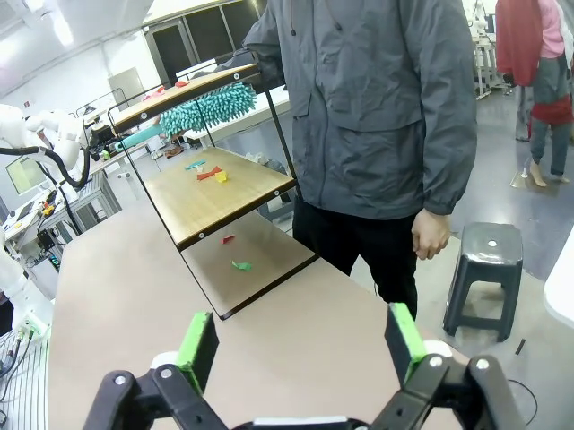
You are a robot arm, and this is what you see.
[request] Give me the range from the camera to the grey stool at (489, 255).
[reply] Around 990 mm.
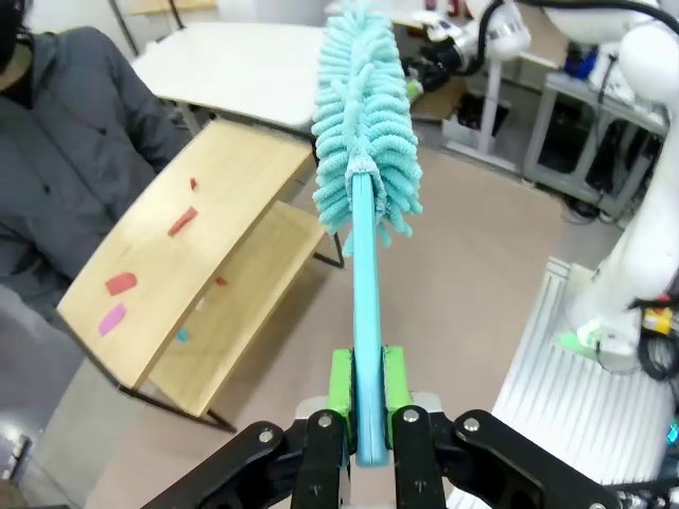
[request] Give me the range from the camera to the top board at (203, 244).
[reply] Around 459 mm.
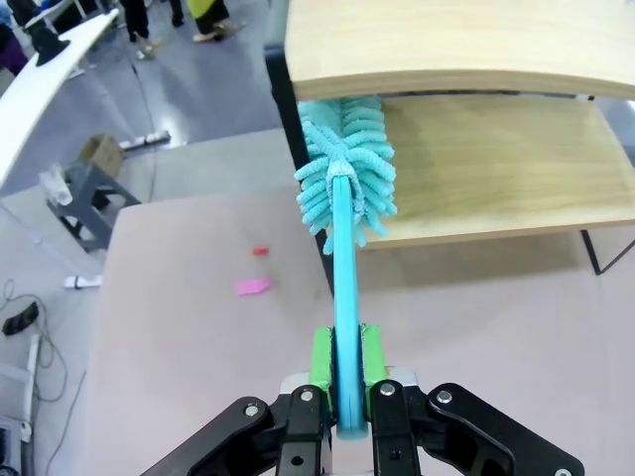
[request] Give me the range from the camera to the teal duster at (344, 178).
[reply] Around 193 mm.
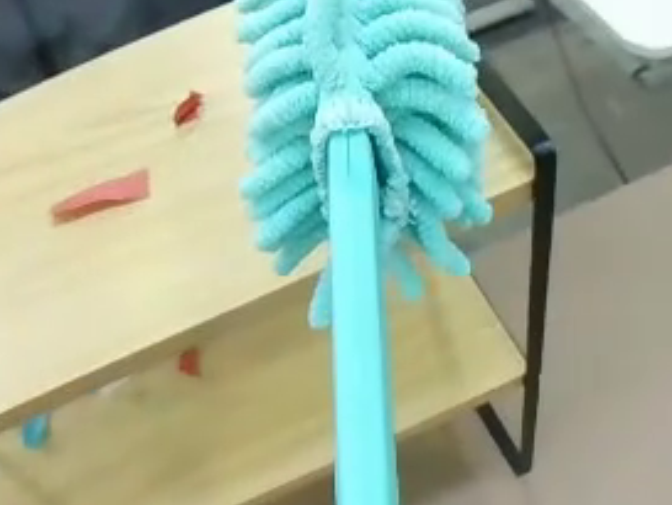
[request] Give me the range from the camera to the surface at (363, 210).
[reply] Around 176 mm.
